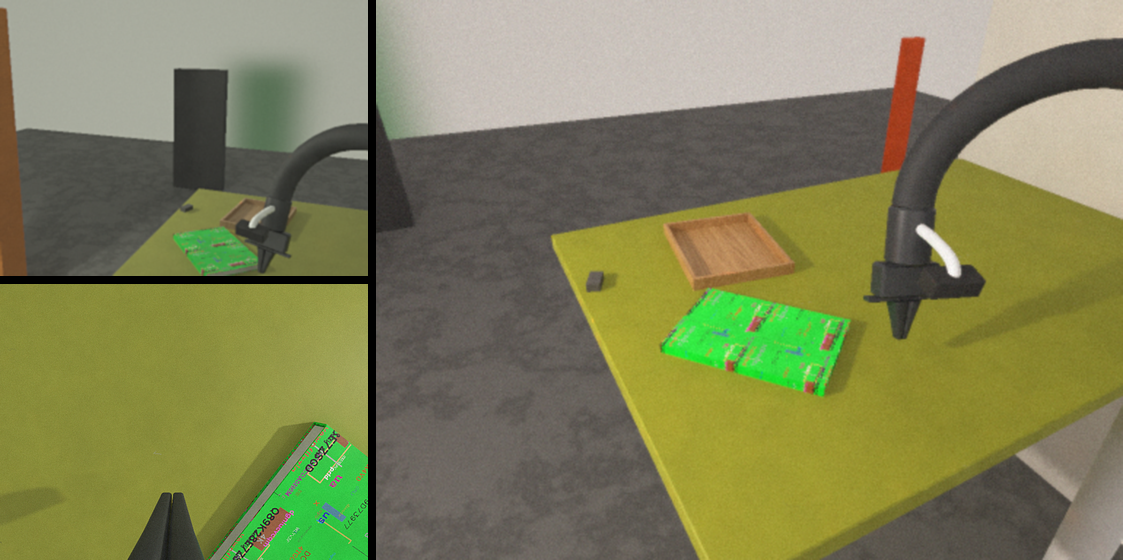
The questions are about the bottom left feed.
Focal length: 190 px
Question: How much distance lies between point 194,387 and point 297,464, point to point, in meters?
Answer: Approx. 0.106 metres.

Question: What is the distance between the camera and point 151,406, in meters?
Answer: Approx. 0.158 metres.

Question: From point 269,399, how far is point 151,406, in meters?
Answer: Approx. 0.100 metres.

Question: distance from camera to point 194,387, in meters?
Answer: Approx. 0.158 metres.

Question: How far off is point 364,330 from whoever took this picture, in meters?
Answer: Approx. 0.162 metres.

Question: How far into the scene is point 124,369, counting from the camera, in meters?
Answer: Approx. 0.152 metres.

